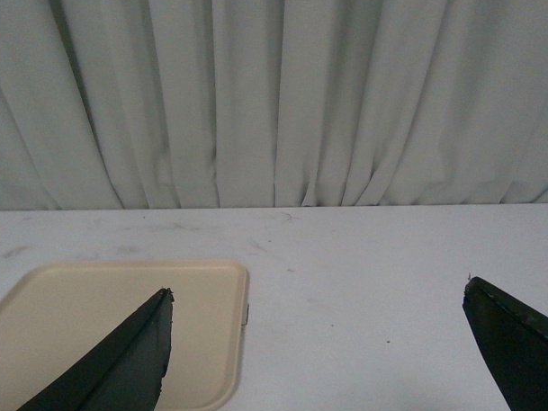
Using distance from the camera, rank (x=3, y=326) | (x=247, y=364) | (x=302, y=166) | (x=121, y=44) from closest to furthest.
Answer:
(x=247, y=364)
(x=3, y=326)
(x=121, y=44)
(x=302, y=166)

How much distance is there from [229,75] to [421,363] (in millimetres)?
426

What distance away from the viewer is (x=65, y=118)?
53.6 cm

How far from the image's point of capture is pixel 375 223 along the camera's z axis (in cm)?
60.2

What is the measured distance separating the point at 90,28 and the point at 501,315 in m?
0.557

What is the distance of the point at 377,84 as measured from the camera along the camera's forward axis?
0.504 m

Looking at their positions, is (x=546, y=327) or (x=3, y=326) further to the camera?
(x=3, y=326)

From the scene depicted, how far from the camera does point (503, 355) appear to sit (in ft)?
0.277

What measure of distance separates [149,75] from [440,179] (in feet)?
1.613

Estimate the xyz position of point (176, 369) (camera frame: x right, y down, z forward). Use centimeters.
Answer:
(-10.1, 17.0, 36.8)

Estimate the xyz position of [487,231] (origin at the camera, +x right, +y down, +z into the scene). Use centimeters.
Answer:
(34.7, 4.3, 57.8)

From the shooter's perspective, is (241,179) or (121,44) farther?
(241,179)

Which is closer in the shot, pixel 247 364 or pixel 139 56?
pixel 247 364

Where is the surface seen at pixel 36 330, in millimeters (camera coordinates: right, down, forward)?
(-278, 146, 413)

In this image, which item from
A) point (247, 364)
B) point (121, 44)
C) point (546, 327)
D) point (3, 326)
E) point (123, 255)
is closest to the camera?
point (546, 327)

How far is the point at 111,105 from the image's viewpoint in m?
0.532

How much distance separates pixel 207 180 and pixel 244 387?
1.122ft

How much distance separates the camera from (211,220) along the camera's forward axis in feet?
2.012

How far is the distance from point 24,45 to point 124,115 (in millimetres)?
147

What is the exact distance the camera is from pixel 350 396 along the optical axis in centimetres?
34.4

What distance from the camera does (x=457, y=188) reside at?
62.5 cm

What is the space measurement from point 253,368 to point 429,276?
10.75 inches

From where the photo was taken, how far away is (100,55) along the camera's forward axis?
1.619 feet
